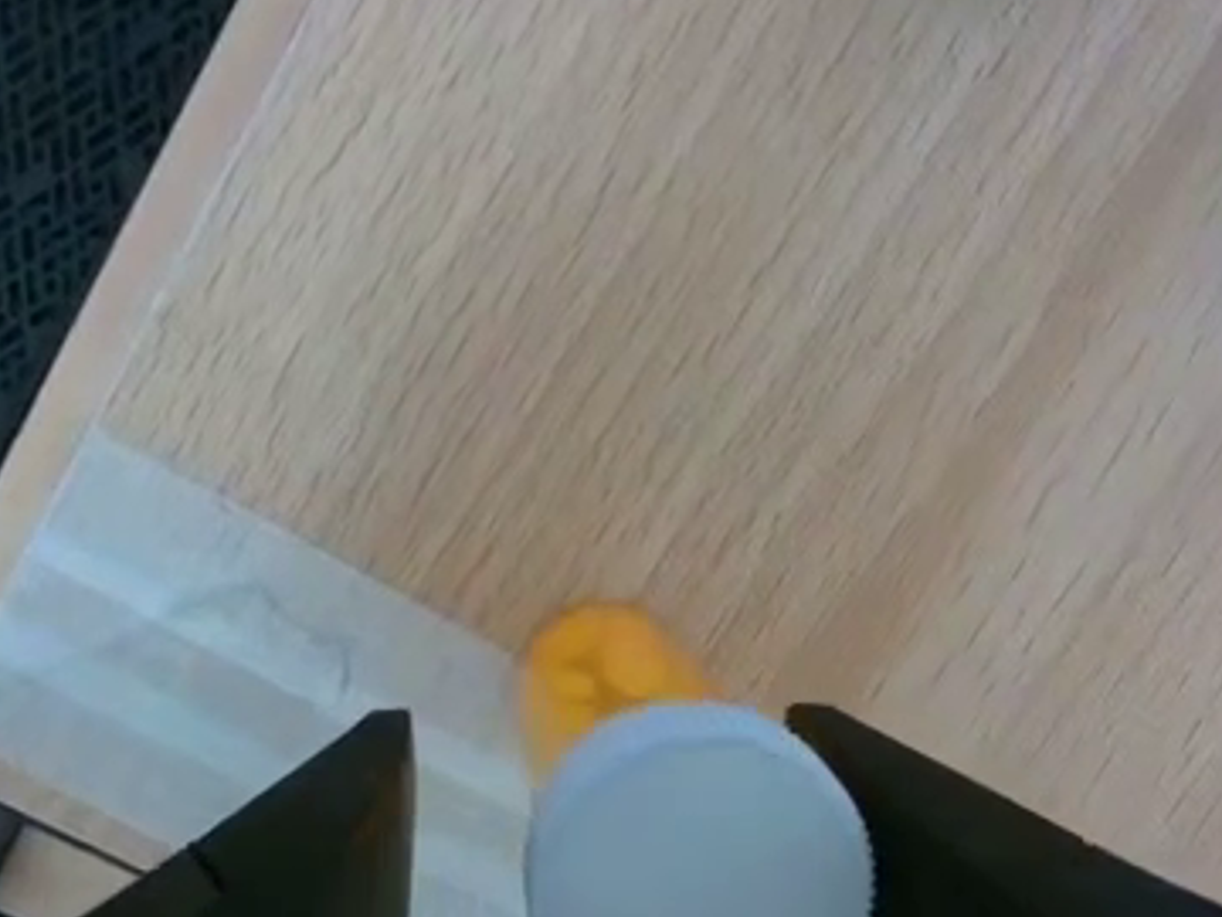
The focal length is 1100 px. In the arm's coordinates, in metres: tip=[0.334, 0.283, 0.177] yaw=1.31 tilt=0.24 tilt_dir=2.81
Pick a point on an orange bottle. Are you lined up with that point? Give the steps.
Orange bottle: at (663, 837)
Where the gripper would land: (598, 759)
Offset right in the image ≈ 0.002 m
Offset up in the image ≈ 0.004 m
Image right, in the arm's axes = (cos(yaw), sin(yaw)) = (cos(1.31), sin(1.31)) = (0.258, 0.966)
Image up, in the arm's axes = (-sin(yaw), cos(yaw)) = (-0.966, 0.258)
Move = offset right × image right + offset up × image up = 0.002 × (0.258, 0.966) + 0.004 × (-0.966, 0.258) = (-0.003, 0.003) m
New position = tip + move = (0.334, 0.283) + (-0.003, 0.003) = (0.331, 0.286) m
Distance to move = √((-0.003)² + 0.003²) = 0.004 m
Lined up (within 0.02 m)? 0.004 < 0.02, so yes
